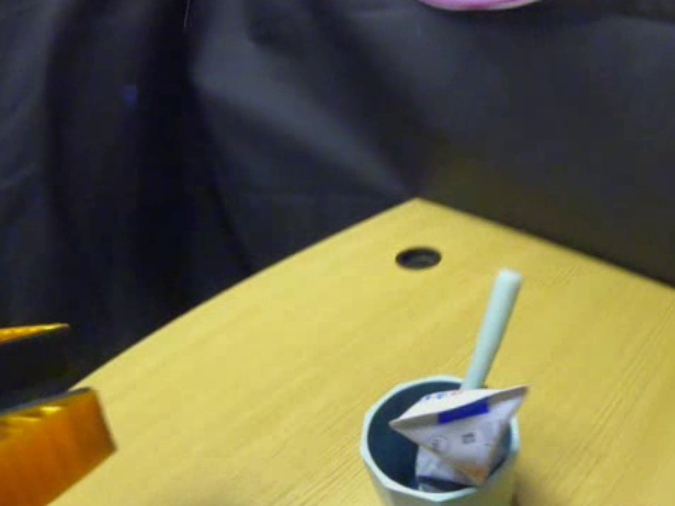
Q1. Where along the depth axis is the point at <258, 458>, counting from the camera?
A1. 0.381m

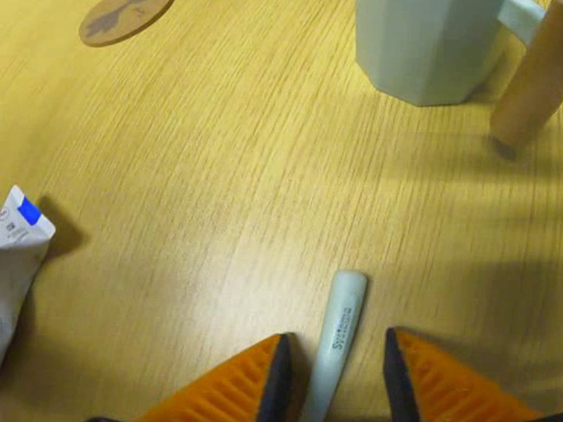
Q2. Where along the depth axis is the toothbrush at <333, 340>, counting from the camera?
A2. 0.141m

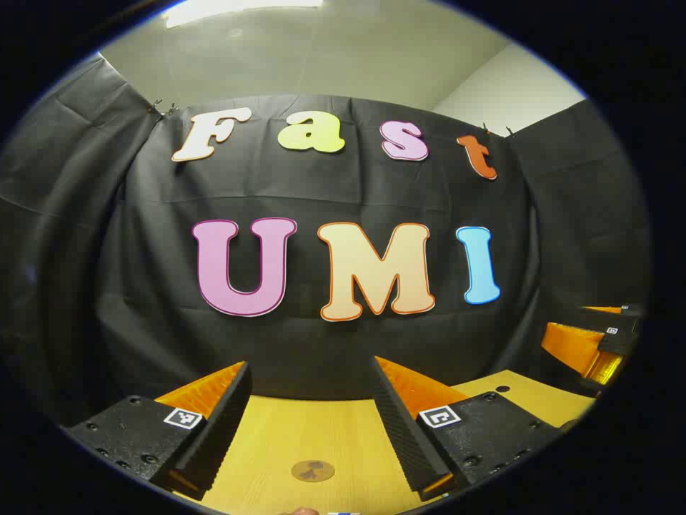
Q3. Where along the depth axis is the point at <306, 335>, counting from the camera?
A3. 0.574m

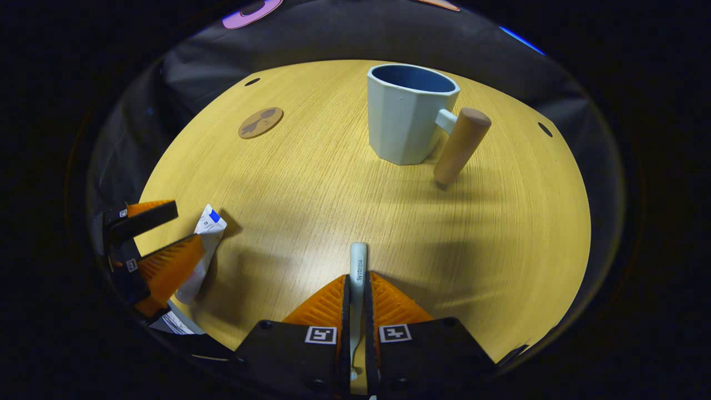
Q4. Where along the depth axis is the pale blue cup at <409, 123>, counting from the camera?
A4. 0.128m

